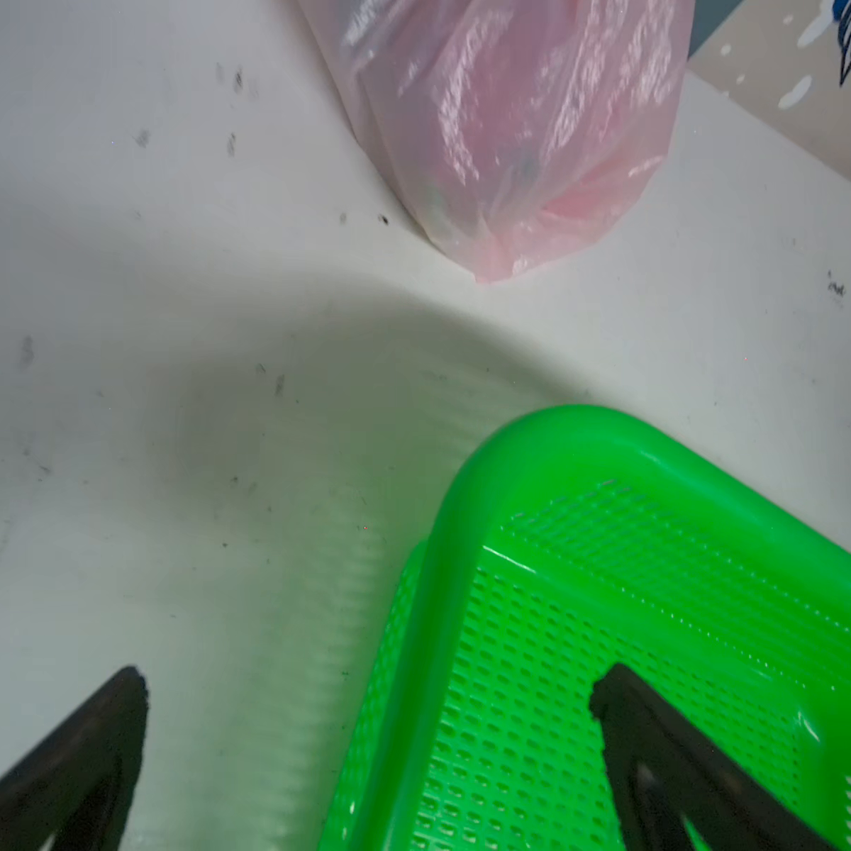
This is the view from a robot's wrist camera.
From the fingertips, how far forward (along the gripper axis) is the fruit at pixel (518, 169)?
176 mm
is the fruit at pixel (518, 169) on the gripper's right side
yes
